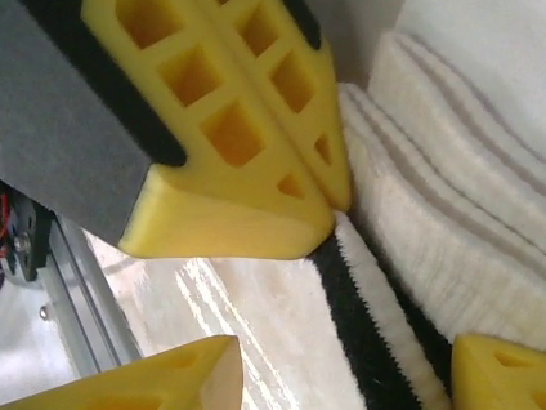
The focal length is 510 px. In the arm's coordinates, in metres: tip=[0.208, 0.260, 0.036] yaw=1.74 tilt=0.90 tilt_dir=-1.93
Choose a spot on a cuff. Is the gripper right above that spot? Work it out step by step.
Cuff: pixel (365, 350)
Going straight down, the gripper lands at: (358, 356)
Error right in the image ≈ 0.001 m
Error up in the image ≈ 0.002 m
Image right, in the arm's axes = (cos(yaw), sin(yaw)) = (cos(1.74), sin(1.74)) = (-0.168, 0.986)
Image up, in the arm's axes = (-sin(yaw), cos(yaw)) = (-0.986, -0.168)
Move = error right · image right + error up · image up = 0.001 · (-0.168, 0.986) + 0.002 · (-0.986, -0.168) = (-0.002, 0.001) m
New position = tip + move = (0.208, 0.260) + (-0.002, 0.001) = (0.206, 0.261) m
Distance to move = √((-0.002)² + 0.001²) = 0.002 m
Lined up (within 0.02 m)? 0.002 < 0.02, so yes
